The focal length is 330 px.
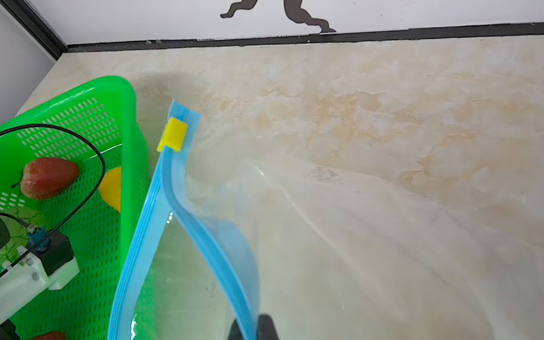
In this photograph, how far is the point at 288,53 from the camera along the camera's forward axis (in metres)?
0.495

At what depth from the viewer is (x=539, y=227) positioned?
30.2cm

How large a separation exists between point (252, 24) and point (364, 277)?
1.363 ft

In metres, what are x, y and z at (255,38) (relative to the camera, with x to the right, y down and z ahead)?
(-0.031, -0.218, 0.568)

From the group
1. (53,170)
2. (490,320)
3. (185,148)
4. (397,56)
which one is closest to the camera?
(185,148)

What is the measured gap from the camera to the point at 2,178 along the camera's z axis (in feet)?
1.506

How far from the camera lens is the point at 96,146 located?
492 mm

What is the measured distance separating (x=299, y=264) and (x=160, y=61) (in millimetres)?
430

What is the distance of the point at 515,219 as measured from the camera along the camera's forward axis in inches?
12.18

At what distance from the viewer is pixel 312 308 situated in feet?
1.048

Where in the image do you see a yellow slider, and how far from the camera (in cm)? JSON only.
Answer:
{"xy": [173, 133], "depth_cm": 13.8}

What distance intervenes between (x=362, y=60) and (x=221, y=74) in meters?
0.214

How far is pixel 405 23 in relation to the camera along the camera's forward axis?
0.476 m

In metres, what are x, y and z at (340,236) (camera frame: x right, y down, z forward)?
(0.067, 0.061, 0.344)

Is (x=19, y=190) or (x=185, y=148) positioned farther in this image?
(x=19, y=190)

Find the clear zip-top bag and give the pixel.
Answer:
(380, 275)

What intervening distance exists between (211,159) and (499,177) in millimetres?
316

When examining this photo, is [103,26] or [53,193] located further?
[103,26]

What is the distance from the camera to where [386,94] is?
1.345 feet
